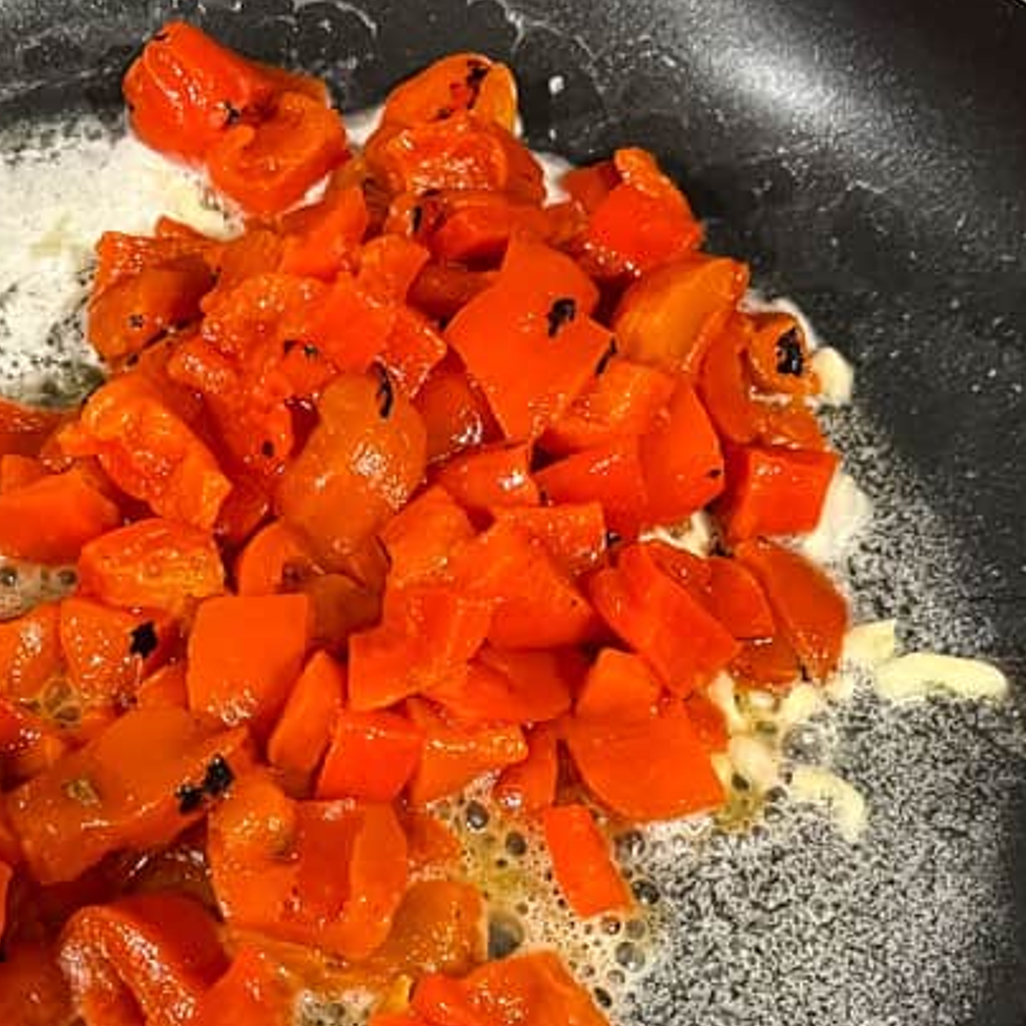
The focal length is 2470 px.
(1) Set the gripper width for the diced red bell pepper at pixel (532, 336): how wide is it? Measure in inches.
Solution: My estimate is 0.8 inches.
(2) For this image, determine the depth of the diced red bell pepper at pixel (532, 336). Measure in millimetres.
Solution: It's about 303 millimetres away.
